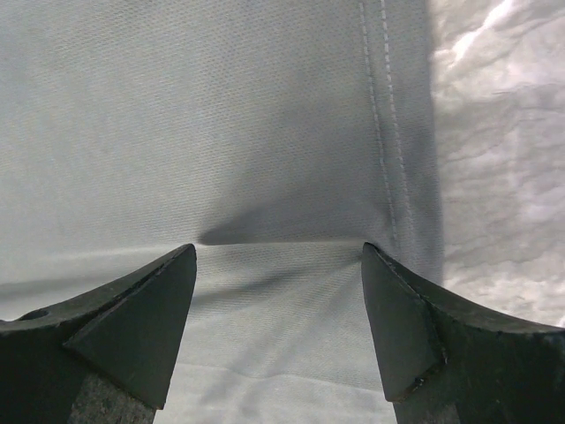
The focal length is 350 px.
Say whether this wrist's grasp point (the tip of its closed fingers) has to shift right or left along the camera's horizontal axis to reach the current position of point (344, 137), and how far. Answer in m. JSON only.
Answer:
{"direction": "right", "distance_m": 0.026}

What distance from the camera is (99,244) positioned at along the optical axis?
180mm

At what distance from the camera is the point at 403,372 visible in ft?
0.304

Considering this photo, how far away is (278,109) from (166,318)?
84mm

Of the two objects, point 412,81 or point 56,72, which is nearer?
point 412,81

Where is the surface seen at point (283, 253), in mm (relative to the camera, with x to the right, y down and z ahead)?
(-3, 20, 160)

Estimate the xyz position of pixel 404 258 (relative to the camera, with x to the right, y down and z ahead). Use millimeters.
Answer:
(49, 21, 149)

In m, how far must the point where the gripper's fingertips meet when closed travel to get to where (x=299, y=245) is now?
0.012

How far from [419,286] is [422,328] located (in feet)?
0.059

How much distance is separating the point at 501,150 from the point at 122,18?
0.477 ft

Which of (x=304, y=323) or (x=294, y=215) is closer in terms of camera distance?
(x=294, y=215)

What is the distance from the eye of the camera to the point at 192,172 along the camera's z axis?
15.0 cm

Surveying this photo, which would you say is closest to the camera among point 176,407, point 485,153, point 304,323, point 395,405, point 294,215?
point 395,405

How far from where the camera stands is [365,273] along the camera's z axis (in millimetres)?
141

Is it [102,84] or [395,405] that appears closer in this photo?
[395,405]

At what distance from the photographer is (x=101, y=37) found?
0.429ft

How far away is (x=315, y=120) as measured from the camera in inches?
5.11

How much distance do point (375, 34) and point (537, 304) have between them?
129 millimetres

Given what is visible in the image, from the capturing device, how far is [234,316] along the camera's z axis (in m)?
0.184

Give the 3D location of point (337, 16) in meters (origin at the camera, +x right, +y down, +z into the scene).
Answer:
(0.016, -0.063, 0.113)

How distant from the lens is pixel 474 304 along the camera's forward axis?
85mm

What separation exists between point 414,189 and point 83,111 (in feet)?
0.462

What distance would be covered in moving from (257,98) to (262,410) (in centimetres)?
19.0

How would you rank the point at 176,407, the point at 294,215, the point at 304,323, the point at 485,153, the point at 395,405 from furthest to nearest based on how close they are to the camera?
1. the point at 176,407
2. the point at 304,323
3. the point at 294,215
4. the point at 485,153
5. the point at 395,405

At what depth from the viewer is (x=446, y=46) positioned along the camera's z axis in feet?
0.363

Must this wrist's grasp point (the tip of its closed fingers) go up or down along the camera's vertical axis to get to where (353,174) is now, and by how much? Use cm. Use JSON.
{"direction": "up", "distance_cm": 3.2}

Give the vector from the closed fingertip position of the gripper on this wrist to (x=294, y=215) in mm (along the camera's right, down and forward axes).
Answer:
(7, -16, 0)
